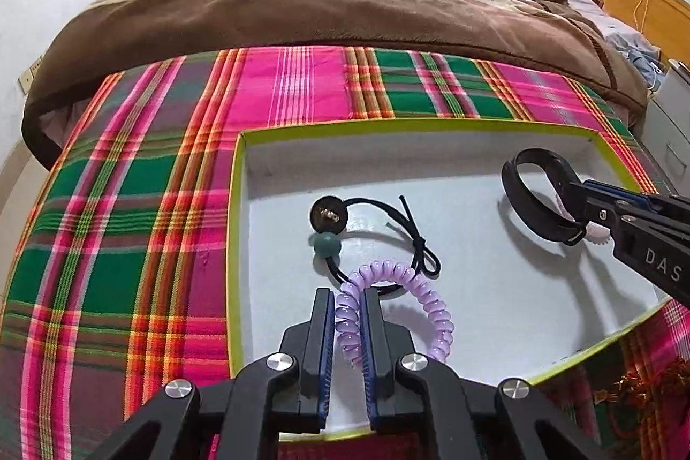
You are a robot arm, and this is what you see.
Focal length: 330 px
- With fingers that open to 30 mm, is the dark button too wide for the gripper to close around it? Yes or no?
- No
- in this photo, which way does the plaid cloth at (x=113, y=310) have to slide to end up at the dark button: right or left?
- Right
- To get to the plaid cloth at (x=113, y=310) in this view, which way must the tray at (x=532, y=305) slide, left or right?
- Left
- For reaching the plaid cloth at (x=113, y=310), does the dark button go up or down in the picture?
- Down
